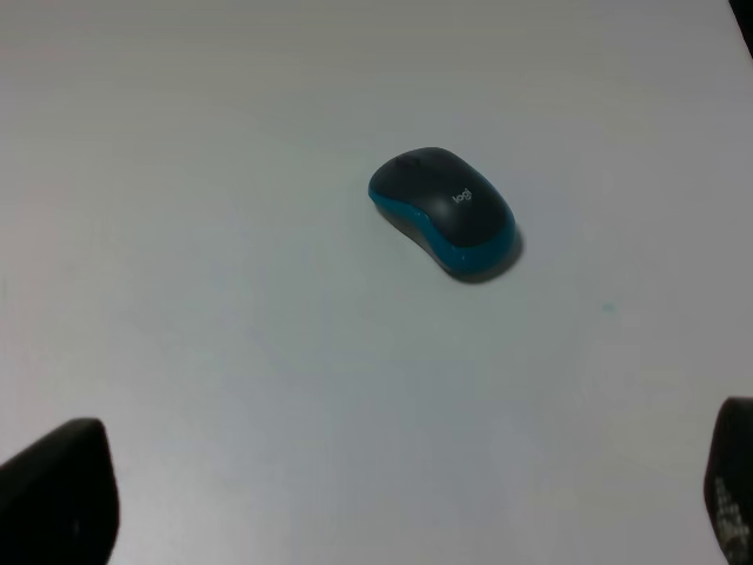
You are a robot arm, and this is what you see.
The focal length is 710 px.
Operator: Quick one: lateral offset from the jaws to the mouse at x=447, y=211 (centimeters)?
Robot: Right by 3.3 centimeters
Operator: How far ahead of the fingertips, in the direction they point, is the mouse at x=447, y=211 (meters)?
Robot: 0.273 meters
